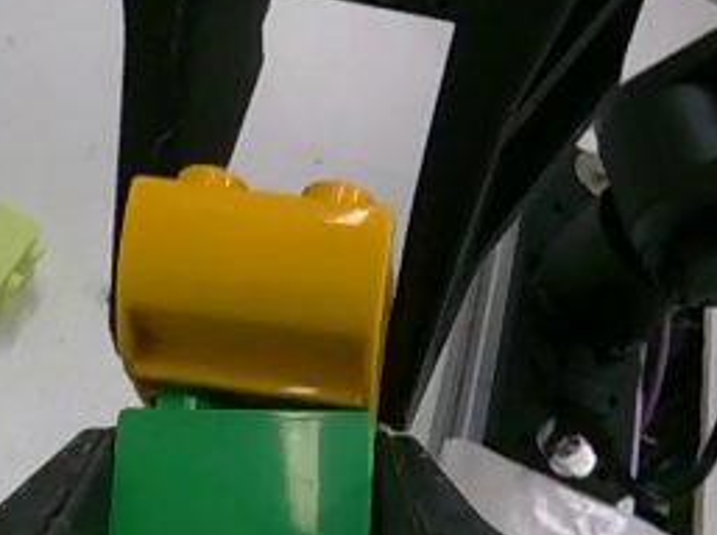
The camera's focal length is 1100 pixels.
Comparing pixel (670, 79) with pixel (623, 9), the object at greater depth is pixel (670, 79).
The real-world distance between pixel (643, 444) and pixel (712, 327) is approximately 98 millimeters.
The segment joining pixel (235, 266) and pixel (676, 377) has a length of 455 millimeters.
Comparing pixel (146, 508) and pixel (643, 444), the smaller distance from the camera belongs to pixel (146, 508).
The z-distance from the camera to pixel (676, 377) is 546 millimeters.
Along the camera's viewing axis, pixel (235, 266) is 128 millimeters out.
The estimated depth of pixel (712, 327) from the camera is 577 millimeters.
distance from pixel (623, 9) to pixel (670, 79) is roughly 279 millimeters
